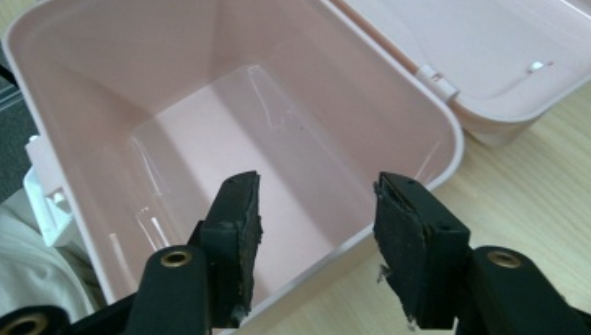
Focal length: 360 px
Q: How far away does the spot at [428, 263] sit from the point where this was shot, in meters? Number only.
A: 0.07
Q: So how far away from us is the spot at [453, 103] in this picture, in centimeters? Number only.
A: 16
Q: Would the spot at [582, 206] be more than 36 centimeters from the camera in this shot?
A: No.
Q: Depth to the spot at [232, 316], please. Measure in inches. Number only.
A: 3
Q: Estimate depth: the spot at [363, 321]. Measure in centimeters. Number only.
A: 24
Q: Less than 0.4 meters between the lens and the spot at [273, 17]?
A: Yes.
